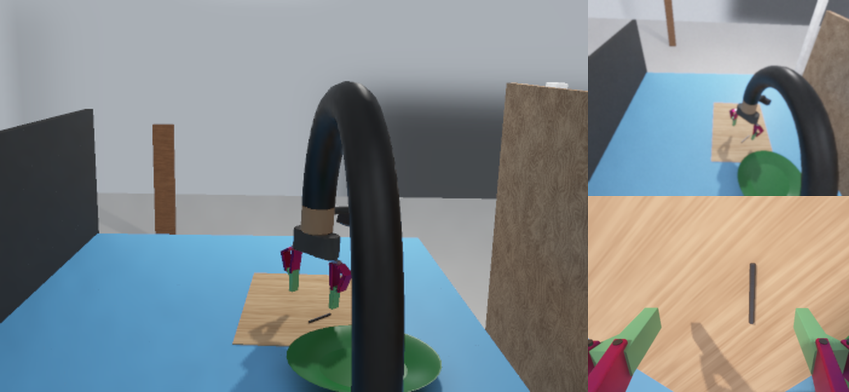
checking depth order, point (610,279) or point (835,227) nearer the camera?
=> point (835,227)
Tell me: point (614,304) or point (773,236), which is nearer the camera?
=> point (773,236)
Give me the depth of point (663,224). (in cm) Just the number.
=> 16.2
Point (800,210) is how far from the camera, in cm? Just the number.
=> 14.1
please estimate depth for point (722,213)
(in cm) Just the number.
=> 15.1
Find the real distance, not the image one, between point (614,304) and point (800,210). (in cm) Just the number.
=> 17.7
